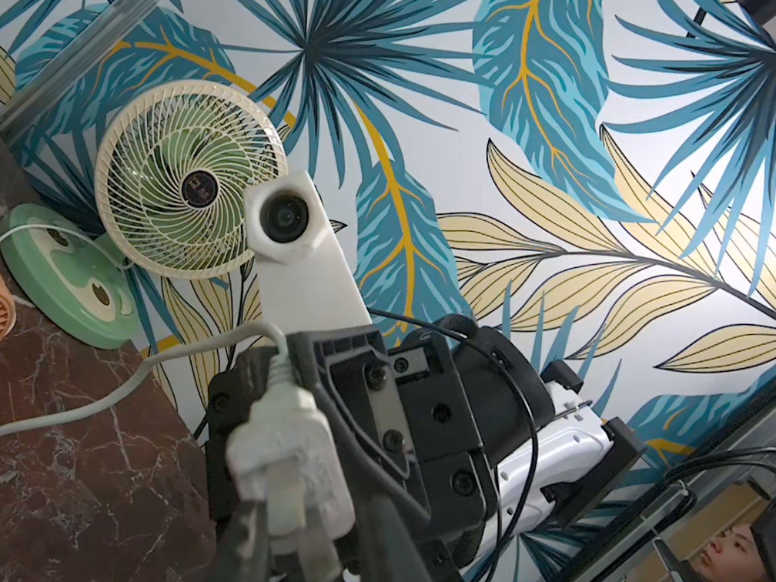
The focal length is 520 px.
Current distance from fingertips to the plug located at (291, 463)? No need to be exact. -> Around 1 cm, I'd say.
